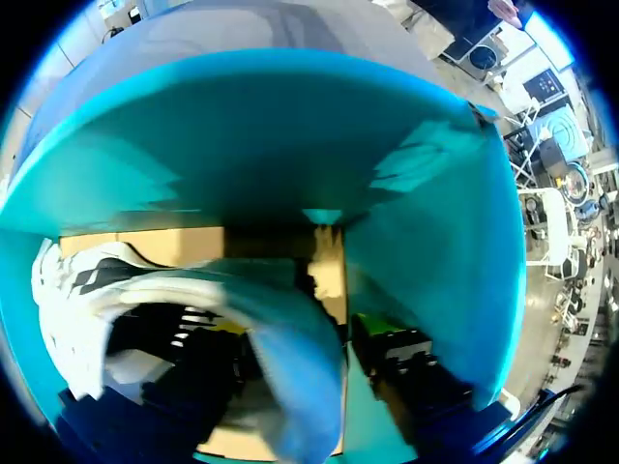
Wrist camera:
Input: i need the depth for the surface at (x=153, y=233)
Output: about 14.2 centimeters
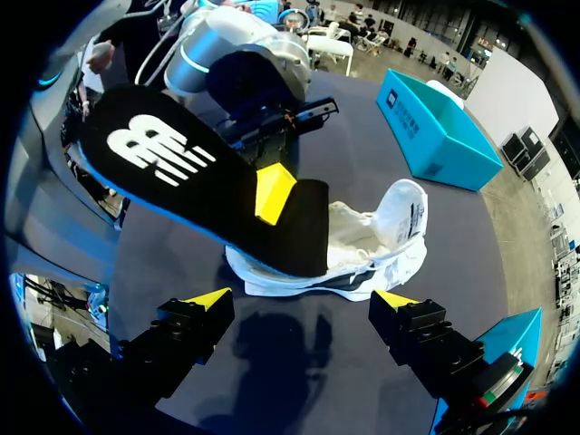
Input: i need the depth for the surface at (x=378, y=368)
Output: about 21.6 centimeters
